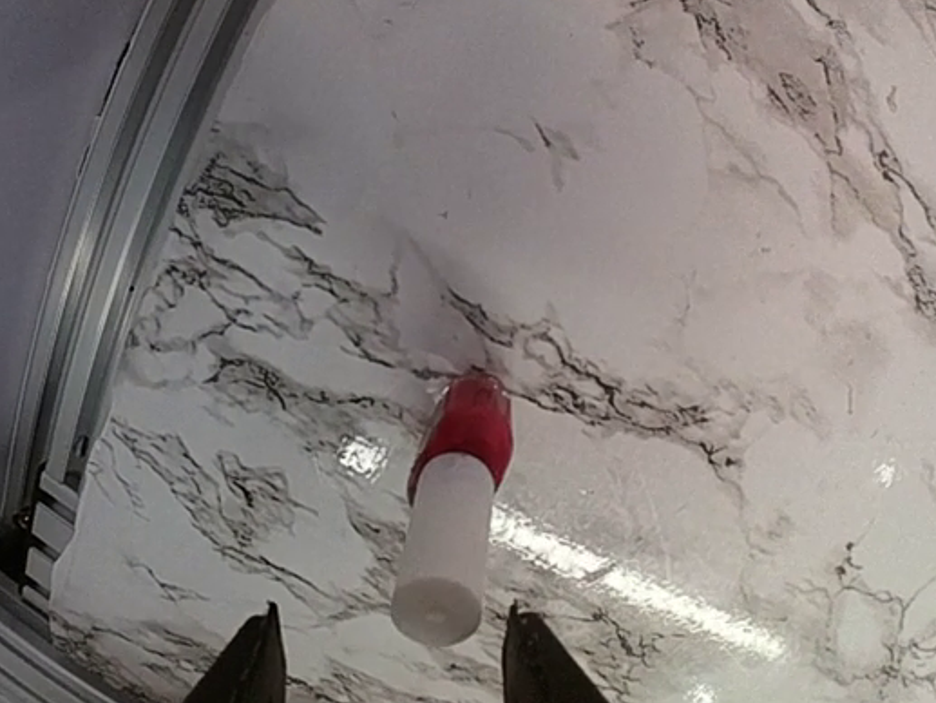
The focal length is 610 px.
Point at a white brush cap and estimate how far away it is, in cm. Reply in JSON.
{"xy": [439, 589], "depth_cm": 8.9}
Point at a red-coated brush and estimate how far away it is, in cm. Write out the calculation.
Position in the image: (458, 471)
Opposite edges: (410, 500), (489, 515)
Size in the image = √((489 − 410)² + (515 − 500)²) = 80 px
True size ≈ 1.5 cm
Depth = focal length × true size / size in the image = 610 × 1.5 / 80 = 11.4 cm
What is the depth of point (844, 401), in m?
0.151
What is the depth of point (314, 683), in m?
0.206
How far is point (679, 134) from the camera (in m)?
0.145
